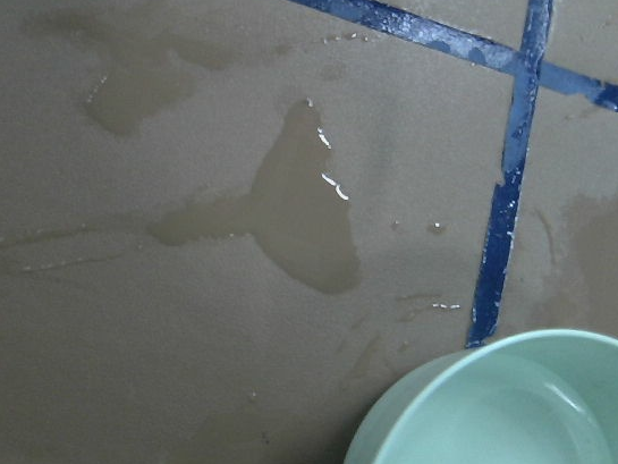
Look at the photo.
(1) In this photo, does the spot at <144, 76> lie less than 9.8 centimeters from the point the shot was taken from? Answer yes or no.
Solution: No
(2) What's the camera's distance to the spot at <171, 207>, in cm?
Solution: 17.0
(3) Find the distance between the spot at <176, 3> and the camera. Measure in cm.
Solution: 17.7
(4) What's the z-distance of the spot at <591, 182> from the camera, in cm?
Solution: 20.1
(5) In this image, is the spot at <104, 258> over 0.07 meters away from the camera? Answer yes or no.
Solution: Yes
